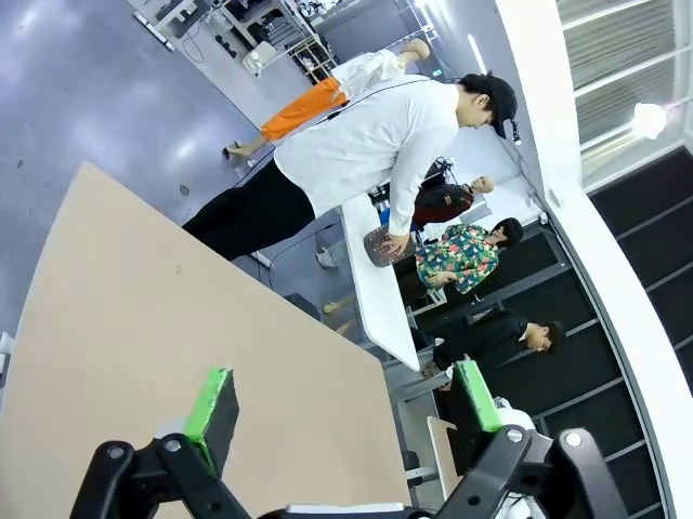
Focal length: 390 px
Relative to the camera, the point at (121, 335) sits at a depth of 512mm.
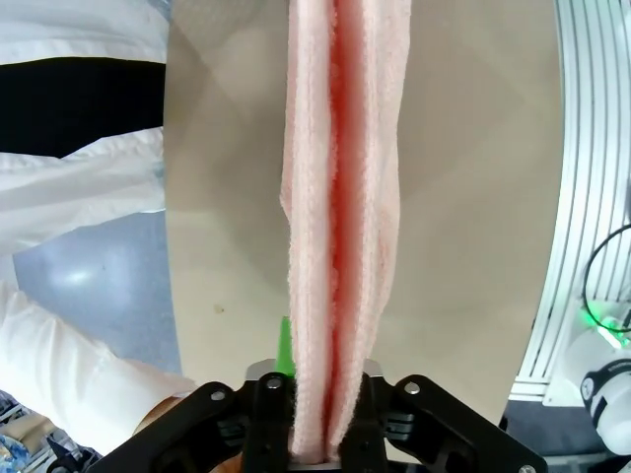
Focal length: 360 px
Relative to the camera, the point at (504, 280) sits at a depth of 435mm.
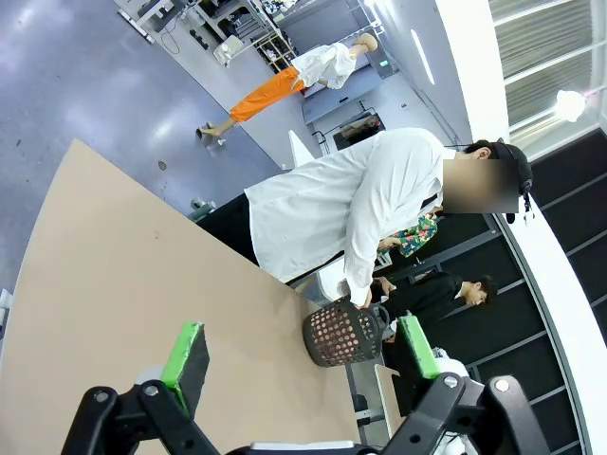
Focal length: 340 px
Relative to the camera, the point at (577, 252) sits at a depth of 3638mm.
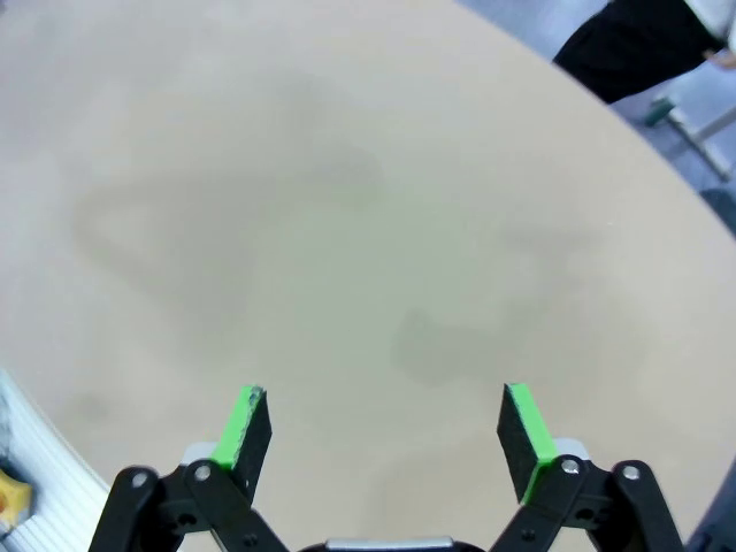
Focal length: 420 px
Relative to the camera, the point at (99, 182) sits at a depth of 324mm.
